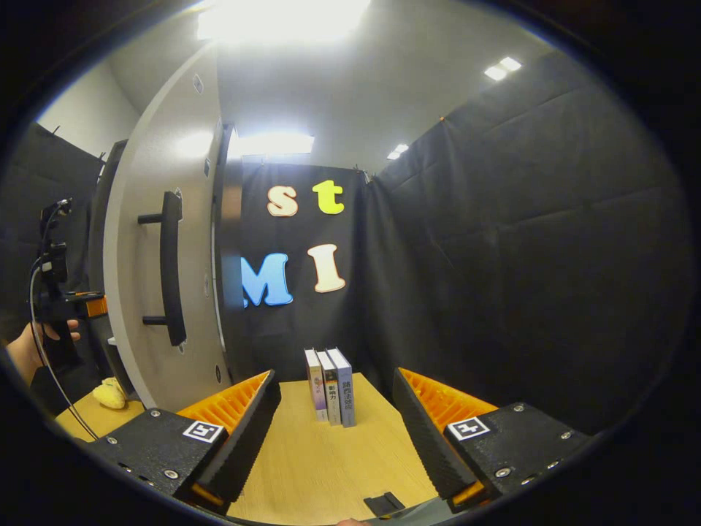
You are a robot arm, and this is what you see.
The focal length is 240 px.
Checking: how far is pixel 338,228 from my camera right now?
Maybe 43.4 cm.
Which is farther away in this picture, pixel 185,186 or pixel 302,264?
Pixel 302,264 is the more distant one.
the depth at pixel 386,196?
I'd estimate 40.9 cm.
